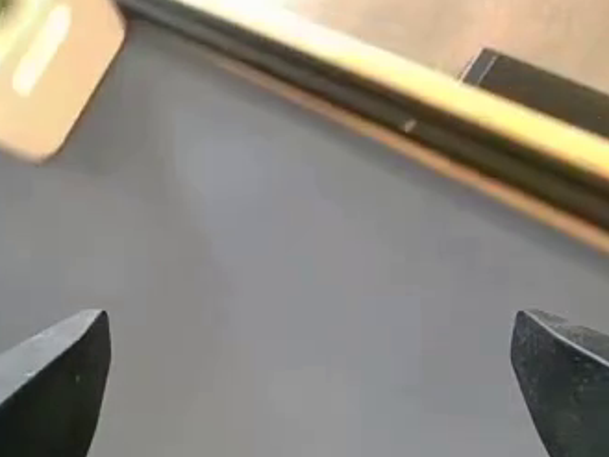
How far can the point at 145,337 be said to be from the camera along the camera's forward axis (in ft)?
1.192

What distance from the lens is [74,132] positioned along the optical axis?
0.438 meters

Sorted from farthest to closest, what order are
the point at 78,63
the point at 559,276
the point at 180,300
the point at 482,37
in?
the point at 482,37
the point at 78,63
the point at 180,300
the point at 559,276

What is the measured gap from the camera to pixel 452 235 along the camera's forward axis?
1.073ft

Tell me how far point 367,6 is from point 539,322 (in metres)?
1.509

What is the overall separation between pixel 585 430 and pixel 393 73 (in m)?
0.295

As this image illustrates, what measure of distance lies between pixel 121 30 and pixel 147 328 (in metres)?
0.227

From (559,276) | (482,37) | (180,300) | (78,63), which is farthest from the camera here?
(482,37)

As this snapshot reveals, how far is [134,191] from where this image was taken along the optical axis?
40.3 cm

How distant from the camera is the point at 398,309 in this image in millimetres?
323

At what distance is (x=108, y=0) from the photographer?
427 millimetres

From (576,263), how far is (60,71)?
0.346 meters

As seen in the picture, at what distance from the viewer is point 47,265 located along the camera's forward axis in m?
0.405

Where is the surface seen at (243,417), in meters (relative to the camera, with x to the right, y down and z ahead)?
(-0.034, 0.104, 0.328)

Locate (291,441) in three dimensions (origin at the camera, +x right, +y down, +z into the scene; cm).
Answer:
(-0.7, 11.3, 31.6)

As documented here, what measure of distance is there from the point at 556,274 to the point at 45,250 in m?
0.323

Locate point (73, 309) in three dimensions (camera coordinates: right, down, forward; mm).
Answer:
(-153, 54, 386)

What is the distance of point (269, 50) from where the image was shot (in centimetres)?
39.0

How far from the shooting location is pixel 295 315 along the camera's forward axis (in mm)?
339

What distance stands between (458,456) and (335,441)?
6.1 centimetres

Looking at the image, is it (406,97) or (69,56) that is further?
(69,56)
